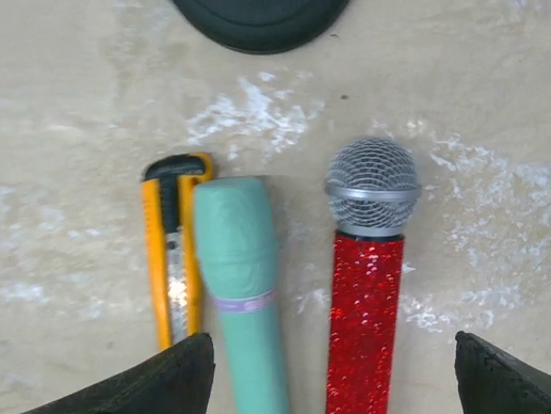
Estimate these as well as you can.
Sliding the knife at 173,256 straight sideways in the image until it meets the red microphone at 366,353, which direction would it travel: right or left? -> right
In image pixel coordinates, with x growing rightward, does the teal microphone at 247,320 have a smaller x value than the red microphone at 366,353? -> yes
Which edge of the knife at 173,256, left or right as the camera sees it, should a person grab to hold it at the end nearest the gripper? -> right
